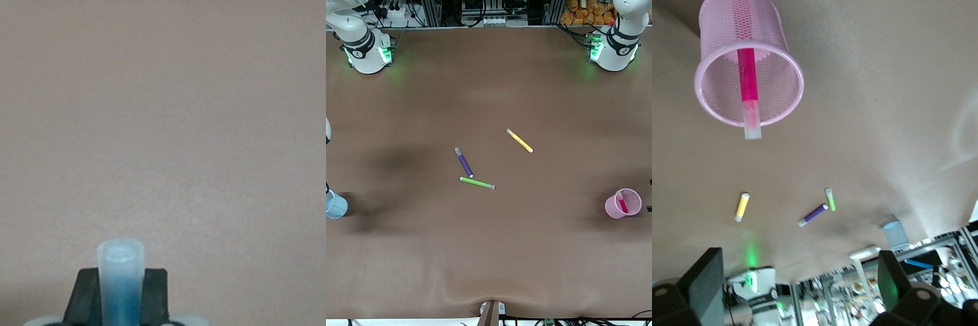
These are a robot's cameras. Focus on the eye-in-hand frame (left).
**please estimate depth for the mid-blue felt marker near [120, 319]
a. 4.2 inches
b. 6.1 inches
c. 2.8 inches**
b. 6.1 inches

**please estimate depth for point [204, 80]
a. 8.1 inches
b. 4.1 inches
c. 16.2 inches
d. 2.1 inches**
c. 16.2 inches

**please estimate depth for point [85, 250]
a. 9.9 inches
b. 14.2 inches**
b. 14.2 inches

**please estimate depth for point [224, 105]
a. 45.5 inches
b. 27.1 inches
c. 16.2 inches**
c. 16.2 inches

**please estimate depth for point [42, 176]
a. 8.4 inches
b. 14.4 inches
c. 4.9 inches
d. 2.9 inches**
b. 14.4 inches

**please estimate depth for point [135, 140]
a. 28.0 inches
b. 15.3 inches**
b. 15.3 inches

